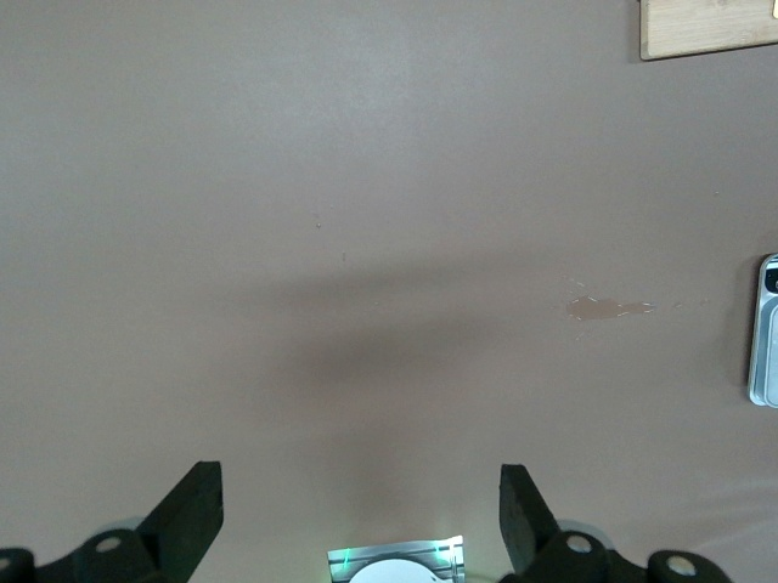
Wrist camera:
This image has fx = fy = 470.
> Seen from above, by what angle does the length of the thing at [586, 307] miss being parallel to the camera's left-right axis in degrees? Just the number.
1
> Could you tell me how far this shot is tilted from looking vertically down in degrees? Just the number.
15
